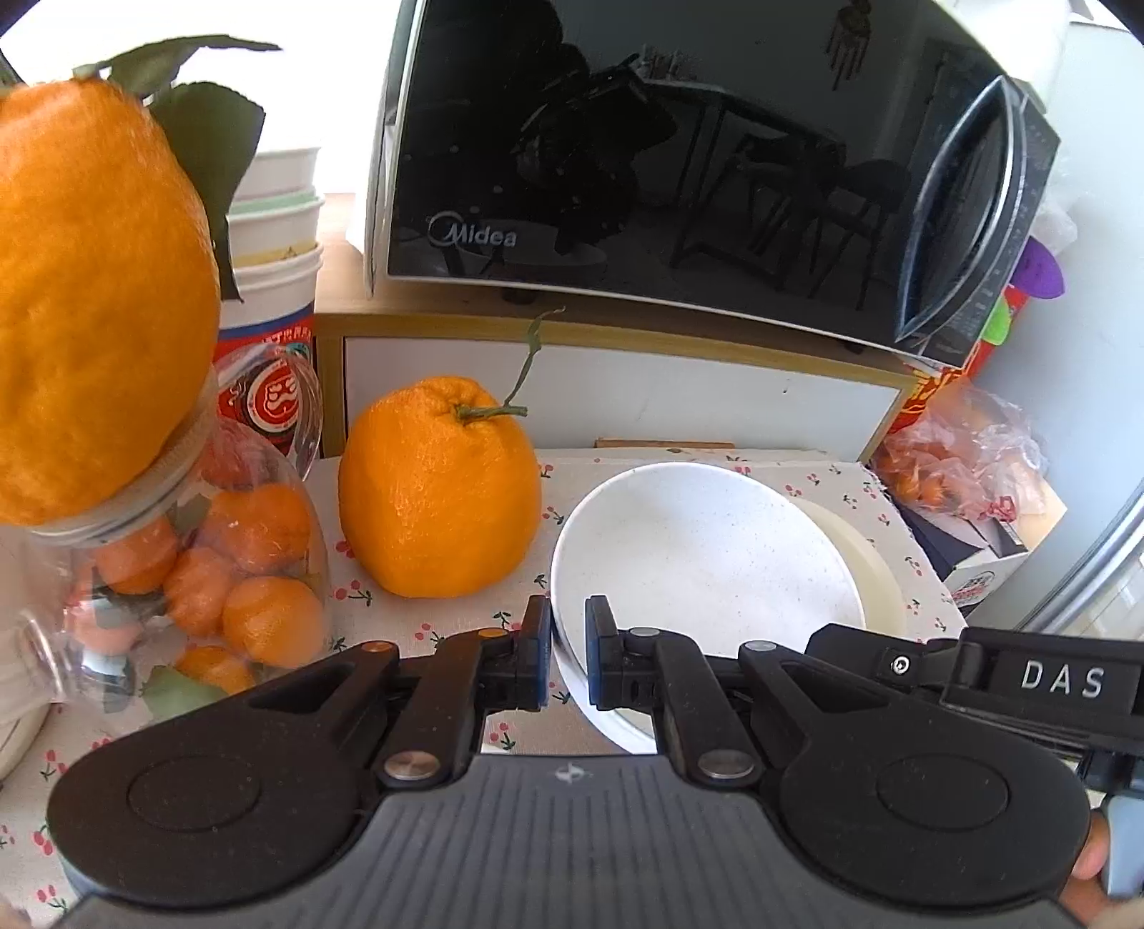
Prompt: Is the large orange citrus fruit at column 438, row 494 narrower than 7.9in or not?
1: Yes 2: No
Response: 1

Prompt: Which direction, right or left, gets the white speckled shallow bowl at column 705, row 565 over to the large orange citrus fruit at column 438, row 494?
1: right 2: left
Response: 2

